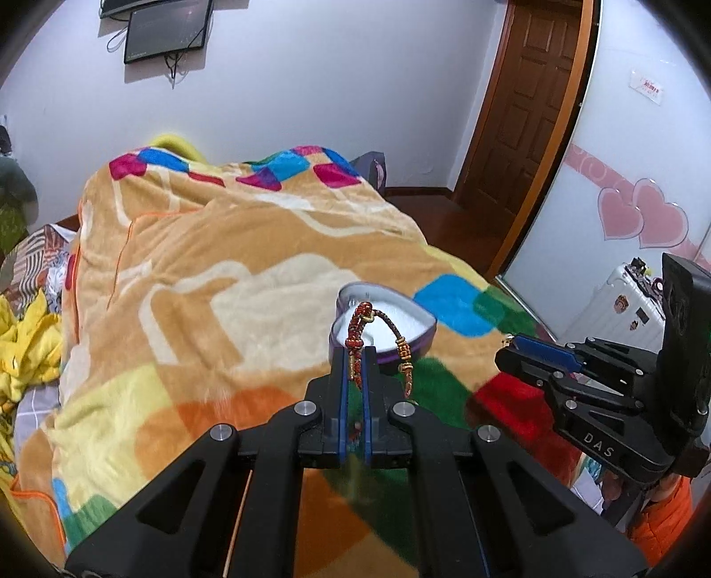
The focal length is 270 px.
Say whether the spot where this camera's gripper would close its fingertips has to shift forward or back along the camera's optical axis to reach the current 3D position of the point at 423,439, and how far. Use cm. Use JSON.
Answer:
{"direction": "back", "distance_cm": 6.7}

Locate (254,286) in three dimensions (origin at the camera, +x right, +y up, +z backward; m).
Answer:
(-0.114, -0.001, -0.293)

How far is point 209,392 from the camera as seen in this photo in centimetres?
17.6

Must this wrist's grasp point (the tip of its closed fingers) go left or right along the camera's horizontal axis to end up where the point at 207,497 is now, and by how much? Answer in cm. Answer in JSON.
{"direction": "left", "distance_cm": 3.3}

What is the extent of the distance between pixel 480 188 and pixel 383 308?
2018mm

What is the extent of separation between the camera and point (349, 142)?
151.3 centimetres

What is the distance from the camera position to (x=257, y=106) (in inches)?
43.43

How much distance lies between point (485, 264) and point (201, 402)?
5.503ft

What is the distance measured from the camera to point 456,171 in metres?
2.053

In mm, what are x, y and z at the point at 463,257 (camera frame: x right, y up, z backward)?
(649, 174, -1559)

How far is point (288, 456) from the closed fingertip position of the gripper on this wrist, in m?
0.075

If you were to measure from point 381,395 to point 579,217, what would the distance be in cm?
120.9

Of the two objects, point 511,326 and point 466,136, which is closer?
point 511,326

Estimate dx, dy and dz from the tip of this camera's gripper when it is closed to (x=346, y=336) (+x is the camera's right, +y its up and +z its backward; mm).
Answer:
(-8, -7, -96)

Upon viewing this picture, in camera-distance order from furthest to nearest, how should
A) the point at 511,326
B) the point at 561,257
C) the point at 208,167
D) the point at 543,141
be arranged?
the point at 543,141, the point at 561,257, the point at 208,167, the point at 511,326

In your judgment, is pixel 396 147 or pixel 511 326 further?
pixel 396 147

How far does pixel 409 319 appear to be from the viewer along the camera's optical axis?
267mm

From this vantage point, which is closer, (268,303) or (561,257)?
(268,303)

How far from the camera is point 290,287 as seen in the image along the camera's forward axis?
305 millimetres

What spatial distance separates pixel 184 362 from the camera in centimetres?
19.6

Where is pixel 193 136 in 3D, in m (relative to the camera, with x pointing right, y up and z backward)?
(-0.813, 0.749, -1.034)

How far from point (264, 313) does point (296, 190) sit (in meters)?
0.499

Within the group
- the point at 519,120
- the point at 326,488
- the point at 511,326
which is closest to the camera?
the point at 326,488

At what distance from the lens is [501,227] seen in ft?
5.860

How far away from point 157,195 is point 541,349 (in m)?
0.635

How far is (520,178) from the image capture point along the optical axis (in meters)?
1.541

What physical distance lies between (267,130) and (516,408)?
59.84 inches
